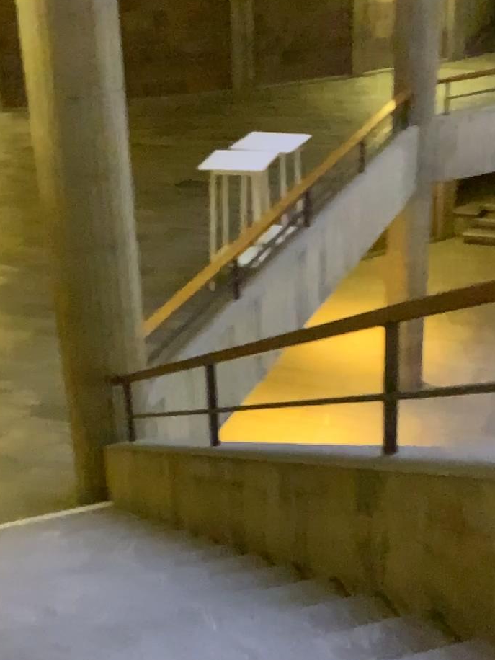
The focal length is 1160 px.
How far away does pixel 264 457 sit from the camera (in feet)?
13.6

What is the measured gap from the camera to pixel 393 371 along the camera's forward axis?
10.8ft

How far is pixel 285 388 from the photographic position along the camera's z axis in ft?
13.6

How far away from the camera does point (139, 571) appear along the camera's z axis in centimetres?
441

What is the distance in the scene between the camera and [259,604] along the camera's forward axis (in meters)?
3.51
